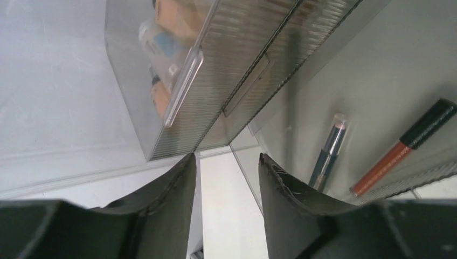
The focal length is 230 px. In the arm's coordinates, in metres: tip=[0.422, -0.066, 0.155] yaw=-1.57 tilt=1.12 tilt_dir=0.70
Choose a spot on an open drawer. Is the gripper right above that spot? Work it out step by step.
Open drawer: at (351, 75)
Where the gripper would land: (332, 138)
Error right in the image ≈ 0.010 m
Error up in the image ≈ 0.059 m
Image right, in the arm's axes = (cos(yaw), sin(yaw)) = (cos(-1.57), sin(-1.57)) = (0.001, -1.000)
Image up, in the arm's axes = (-sin(yaw), cos(yaw)) = (1.000, 0.001)
Move = error right · image right + error up · image up = 0.010 · (0.001, -1.000) + 0.059 · (1.000, 0.001) = (0.059, -0.010) m
New position = tip + move = (0.422, -0.066) + (0.059, -0.010) = (0.481, -0.076) m
Length of the move = √(0.059² + (-0.010)²) = 0.060 m
Lined up (within 0.02 m)? 0.060 ≥ 0.02, so no
